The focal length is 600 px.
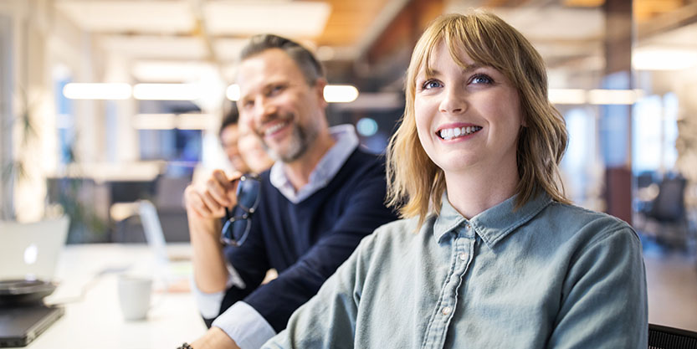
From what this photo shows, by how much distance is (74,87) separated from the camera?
9.48 m

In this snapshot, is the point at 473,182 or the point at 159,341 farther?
the point at 159,341

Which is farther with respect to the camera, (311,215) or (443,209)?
(311,215)

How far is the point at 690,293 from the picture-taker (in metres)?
4.78

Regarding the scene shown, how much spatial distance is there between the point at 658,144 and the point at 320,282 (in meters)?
6.35

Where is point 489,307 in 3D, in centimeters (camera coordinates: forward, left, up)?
(95, -22, -21)

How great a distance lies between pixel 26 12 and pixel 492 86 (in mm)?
7706

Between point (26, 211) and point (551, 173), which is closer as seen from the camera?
point (551, 173)

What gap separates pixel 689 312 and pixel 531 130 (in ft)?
11.4

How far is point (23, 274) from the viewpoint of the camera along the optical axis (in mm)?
1994

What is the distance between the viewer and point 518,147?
1125 millimetres

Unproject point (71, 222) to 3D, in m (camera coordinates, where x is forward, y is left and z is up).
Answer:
(5.91, 2.75, -0.47)

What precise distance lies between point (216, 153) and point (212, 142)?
42cm

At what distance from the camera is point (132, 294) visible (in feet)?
5.57

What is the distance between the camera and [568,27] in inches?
226

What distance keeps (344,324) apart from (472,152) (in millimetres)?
415

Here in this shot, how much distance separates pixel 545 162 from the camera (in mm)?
1087

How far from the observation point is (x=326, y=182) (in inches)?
66.7

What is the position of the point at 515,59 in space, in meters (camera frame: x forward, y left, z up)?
(1.03, -0.29, 0.20)

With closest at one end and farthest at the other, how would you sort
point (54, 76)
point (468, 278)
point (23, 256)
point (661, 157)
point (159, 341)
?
point (468, 278), point (159, 341), point (23, 256), point (661, 157), point (54, 76)

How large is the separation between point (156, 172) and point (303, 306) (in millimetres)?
8549

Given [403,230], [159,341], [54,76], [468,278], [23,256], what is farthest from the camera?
[54,76]

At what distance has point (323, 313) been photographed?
3.83ft
